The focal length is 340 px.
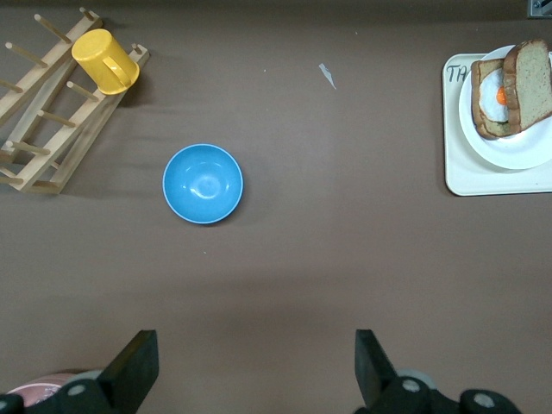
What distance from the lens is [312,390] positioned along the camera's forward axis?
0.634 metres

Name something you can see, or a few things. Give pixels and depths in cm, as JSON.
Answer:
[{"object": "plate", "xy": [517, 151], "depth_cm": 63.8}]

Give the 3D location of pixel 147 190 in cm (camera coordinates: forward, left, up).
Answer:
(61.0, 24.1, 3.8)

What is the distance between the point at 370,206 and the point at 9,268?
67.3 cm

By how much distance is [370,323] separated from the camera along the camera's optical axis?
63.5 cm

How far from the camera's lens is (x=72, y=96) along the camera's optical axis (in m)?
0.606

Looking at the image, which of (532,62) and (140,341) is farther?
(532,62)

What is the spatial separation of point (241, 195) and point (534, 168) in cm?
56.7

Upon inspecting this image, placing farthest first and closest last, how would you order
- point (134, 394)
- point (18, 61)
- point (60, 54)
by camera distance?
point (18, 61), point (60, 54), point (134, 394)

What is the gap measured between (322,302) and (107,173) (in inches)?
18.19

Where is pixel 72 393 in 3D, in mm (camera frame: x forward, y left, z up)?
(101, 63, -56)

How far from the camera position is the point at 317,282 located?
0.628 metres

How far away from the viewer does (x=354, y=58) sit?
0.620 m

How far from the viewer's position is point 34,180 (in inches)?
20.71

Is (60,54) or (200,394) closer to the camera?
(60,54)

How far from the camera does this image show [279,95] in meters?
0.615

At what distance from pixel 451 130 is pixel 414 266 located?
0.878ft

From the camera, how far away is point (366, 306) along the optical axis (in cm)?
63.4
